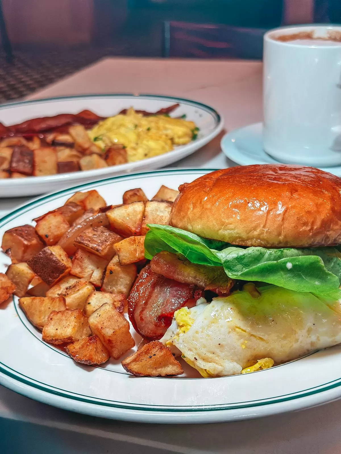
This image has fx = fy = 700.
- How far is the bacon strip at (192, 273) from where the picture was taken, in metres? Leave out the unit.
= 0.438
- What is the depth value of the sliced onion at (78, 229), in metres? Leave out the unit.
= 0.515
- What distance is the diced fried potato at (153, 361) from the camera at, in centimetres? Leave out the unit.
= 40.2
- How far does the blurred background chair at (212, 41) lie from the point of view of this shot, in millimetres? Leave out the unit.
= 1893
